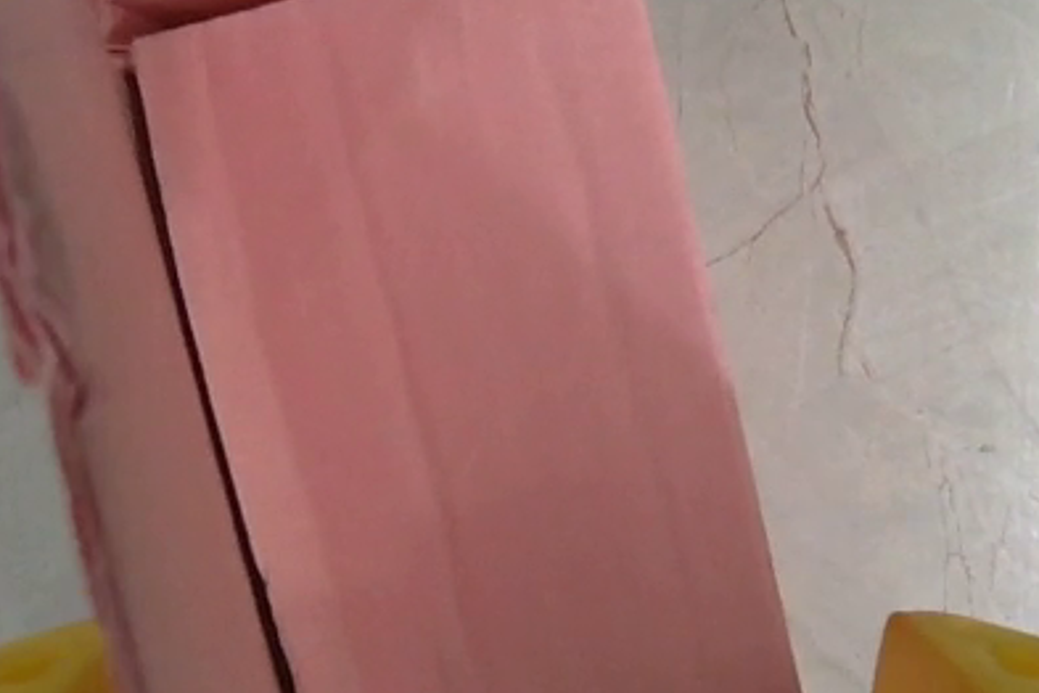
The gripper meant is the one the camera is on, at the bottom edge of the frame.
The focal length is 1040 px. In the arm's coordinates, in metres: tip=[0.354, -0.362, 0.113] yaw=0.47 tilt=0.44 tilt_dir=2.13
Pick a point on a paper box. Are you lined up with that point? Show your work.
Paper box: pixel (347, 263)
Going straight down, the gripper lands at: (519, 674)
Error right in the image ≈ -0.011 m
Error up in the image ≈ 0.037 m
Image right, in the arm's axes = (cos(yaw), sin(yaw)) = (cos(0.47), sin(0.47)) = (0.892, 0.453)
Image up, in the arm's axes = (-sin(yaw), cos(yaw)) = (-0.453, 0.892)
Move = error right · image right + error up · image up = -0.011 · (0.892, 0.453) + 0.037 · (-0.453, 0.892) = (-0.027, 0.028) m
Goal = tip + move = (0.354, -0.362) + (-0.027, 0.028) = (0.327, -0.334) m
Length of the move = √((-0.027)² + 0.028²) = 0.039 m
Lined up (within 0.02 m)? 0.039 ≥ 0.02, so no
